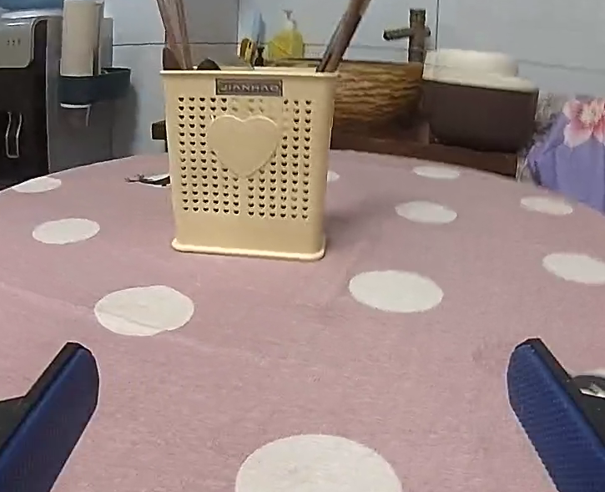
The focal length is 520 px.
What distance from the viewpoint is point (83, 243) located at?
446 mm

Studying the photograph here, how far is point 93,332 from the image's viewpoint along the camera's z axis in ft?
1.016

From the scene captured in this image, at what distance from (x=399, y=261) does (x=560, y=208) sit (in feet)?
0.961

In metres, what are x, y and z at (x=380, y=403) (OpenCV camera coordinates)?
(0.041, 0.084, 0.261)

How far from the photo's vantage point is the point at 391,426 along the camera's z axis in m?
0.244

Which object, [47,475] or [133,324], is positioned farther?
[133,324]

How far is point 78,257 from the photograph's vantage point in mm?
417

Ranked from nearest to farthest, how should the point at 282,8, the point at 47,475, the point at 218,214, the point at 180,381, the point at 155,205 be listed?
1. the point at 47,475
2. the point at 180,381
3. the point at 218,214
4. the point at 155,205
5. the point at 282,8

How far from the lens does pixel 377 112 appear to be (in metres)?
1.039

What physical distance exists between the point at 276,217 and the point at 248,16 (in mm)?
1200

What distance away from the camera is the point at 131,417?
0.240 m

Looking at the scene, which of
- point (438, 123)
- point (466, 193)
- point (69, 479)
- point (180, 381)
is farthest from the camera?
point (438, 123)

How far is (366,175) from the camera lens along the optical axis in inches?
27.63

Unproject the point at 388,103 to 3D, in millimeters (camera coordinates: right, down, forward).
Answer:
(181, -298, 1038)

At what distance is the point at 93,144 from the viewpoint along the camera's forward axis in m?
1.163

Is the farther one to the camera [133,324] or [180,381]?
[133,324]

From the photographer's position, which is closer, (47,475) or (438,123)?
(47,475)

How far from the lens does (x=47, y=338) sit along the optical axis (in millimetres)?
298

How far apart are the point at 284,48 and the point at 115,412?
4.197 feet

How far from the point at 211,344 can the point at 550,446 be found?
0.242m

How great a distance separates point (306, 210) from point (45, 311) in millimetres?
221

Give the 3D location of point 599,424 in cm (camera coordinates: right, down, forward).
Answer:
(5.3, 3.4, 7.8)

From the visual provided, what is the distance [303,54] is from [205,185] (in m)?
1.099
